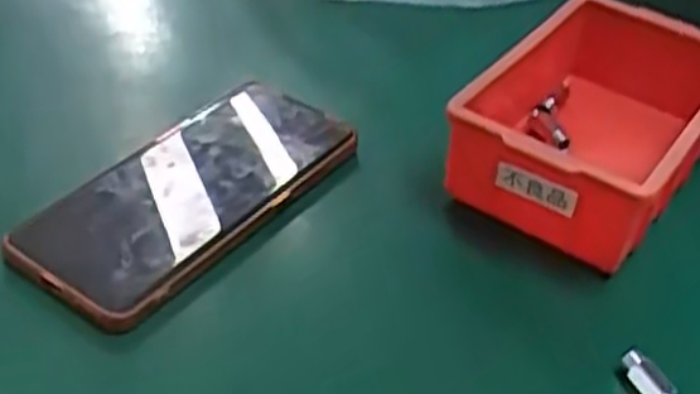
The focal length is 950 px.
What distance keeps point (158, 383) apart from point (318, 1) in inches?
12.05

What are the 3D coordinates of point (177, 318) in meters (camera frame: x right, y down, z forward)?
(-0.074, 0.052, 0.408)

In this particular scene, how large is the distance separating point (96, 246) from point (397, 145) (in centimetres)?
26.3

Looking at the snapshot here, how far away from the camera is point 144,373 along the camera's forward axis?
0.432m

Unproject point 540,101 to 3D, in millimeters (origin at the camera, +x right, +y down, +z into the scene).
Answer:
(101, -50, 502)

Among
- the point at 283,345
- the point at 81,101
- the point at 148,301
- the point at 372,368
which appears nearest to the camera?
the point at 148,301

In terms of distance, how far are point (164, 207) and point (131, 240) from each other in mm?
27

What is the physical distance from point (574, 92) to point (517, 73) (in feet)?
0.197

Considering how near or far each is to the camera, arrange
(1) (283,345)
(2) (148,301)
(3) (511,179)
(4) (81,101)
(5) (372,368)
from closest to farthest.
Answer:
(2) (148,301) → (3) (511,179) → (1) (283,345) → (5) (372,368) → (4) (81,101)

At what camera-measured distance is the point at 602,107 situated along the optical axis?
0.514m

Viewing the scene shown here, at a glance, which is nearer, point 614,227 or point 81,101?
point 614,227

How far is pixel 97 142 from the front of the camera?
2.271 feet

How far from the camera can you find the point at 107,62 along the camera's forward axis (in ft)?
1.951

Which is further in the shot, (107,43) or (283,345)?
(107,43)

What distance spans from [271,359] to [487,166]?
5.72 inches

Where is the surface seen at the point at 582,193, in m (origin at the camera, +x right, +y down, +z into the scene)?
(0.100, -0.001, 0.409)

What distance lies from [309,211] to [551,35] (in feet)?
0.505

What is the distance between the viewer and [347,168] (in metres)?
0.485

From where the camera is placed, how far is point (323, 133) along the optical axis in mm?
485

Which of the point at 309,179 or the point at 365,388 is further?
the point at 365,388

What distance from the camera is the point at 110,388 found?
1.432 feet

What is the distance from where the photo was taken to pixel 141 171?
45.2cm

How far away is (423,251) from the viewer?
50.3cm
